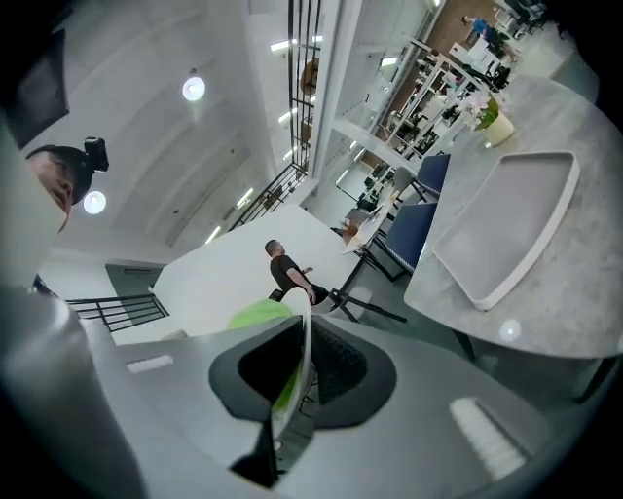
From the lens, pixel (x=197, y=185) is about 12.8 feet away.
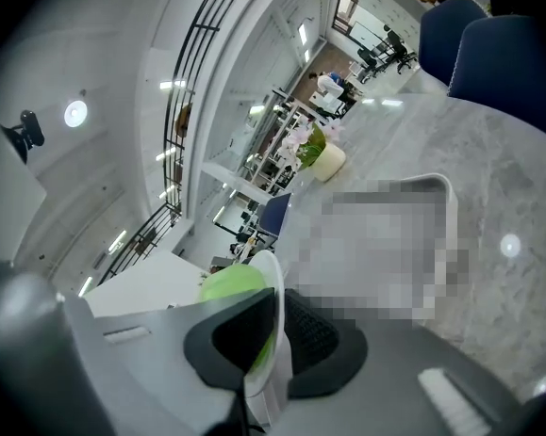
From the lens, pixel (x=181, y=225) is about 14.8 feet away.
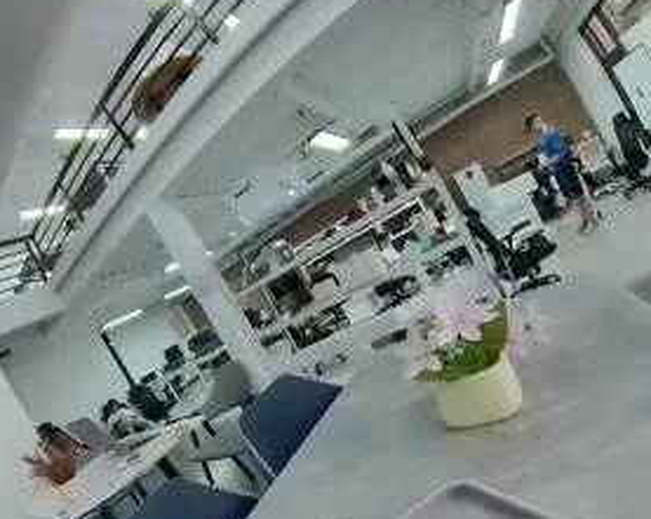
From the lens, pixel (x=217, y=329) is about 11.2 feet away.
